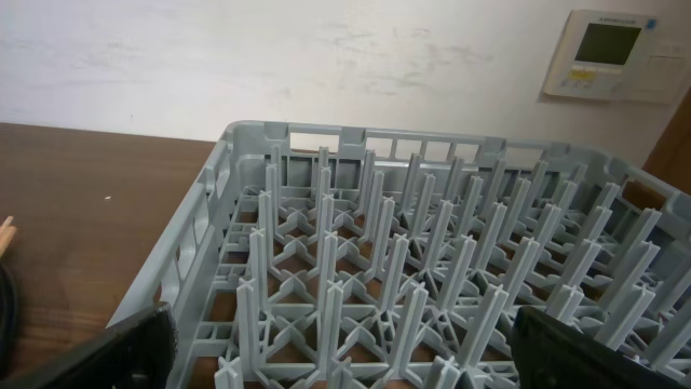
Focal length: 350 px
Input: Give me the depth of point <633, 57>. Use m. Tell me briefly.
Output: 0.564 m, roughly.
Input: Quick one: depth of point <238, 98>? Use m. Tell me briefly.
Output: It's 0.584 m away.
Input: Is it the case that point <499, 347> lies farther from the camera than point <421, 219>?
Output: no
